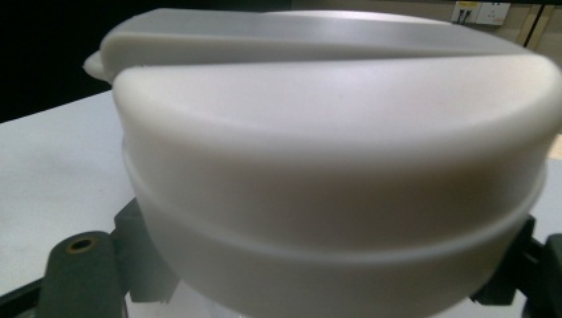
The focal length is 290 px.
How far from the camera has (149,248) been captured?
2.87 inches

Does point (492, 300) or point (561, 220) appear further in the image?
point (561, 220)

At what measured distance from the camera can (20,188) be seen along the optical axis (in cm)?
24.2

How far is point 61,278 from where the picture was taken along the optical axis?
5.3 cm

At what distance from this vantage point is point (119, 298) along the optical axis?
0.05 metres

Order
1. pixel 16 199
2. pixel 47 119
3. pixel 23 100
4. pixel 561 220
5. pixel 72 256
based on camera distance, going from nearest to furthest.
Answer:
pixel 72 256 < pixel 561 220 < pixel 16 199 < pixel 47 119 < pixel 23 100

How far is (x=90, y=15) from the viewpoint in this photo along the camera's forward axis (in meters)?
0.74

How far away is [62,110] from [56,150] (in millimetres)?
111

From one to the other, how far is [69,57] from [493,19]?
1.41 m

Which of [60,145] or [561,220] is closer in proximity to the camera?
[561,220]

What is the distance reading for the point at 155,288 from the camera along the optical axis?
0.08m

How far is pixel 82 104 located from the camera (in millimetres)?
386

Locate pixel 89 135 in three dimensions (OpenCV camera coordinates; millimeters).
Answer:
(-209, -25, 313)

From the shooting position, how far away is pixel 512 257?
0.244ft

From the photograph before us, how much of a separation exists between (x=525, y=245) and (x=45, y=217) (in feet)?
0.91

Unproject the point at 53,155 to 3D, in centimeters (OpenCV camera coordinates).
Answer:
(-22.4, -0.3, 28.2)

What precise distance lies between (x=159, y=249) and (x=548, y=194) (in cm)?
28.5
